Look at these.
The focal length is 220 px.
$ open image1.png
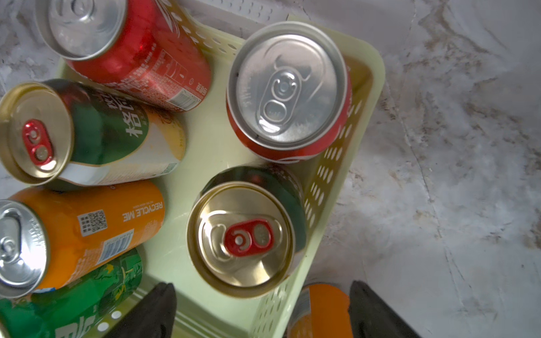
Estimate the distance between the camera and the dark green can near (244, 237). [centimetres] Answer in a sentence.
The dark green can near (244, 237) is at a depth of 10.9 cm.
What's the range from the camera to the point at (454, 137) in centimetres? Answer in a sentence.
The estimated depth of the point at (454, 137) from the camera is 20.1 cm.
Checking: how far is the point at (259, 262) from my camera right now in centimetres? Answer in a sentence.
The point at (259, 262) has a depth from the camera of 11.0 cm.
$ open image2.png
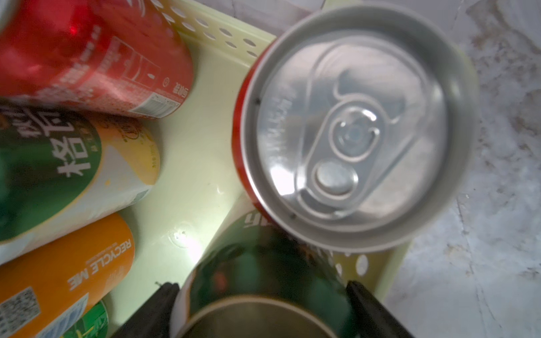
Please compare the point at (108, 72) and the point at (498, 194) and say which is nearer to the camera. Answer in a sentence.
Between the point at (498, 194) and the point at (108, 72), the nearer to the camera turns out to be the point at (108, 72).
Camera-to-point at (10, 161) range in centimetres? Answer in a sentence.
From the lens, the point at (10, 161) is about 7.4 cm away.
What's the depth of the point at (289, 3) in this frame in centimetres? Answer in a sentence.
The range from the camera to the point at (289, 3) is 8.1 cm.
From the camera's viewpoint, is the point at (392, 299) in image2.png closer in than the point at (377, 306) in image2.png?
Nope.
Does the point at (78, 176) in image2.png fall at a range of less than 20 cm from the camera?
Yep.
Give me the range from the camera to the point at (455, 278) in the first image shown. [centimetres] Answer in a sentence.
The depth of the point at (455, 278) in the first image shown is 20.7 cm.
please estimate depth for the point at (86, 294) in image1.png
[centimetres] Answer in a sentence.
From where the picture was taken, the point at (86, 294) in image1.png is about 17.4 cm away.
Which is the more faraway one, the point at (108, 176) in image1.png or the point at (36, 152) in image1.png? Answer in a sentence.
Of the point at (108, 176) in image1.png and the point at (36, 152) in image1.png, the one sitting further away is the point at (108, 176) in image1.png.
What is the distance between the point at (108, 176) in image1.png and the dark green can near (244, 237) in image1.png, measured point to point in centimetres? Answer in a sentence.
Going straight from the point at (108, 176) in image1.png to the dark green can near (244, 237) in image1.png covers 10.5 cm.
